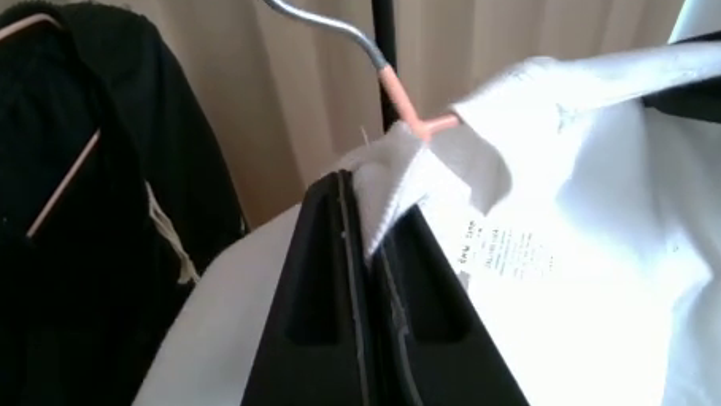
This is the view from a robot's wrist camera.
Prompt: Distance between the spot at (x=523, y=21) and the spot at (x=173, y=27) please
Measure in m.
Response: Just about 0.547 m.

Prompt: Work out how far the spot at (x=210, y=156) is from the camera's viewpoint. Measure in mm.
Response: About 591 mm.

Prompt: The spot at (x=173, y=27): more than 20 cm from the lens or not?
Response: Yes

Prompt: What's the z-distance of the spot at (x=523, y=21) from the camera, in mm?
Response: Estimated at 850 mm.

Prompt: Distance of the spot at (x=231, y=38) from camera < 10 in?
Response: No

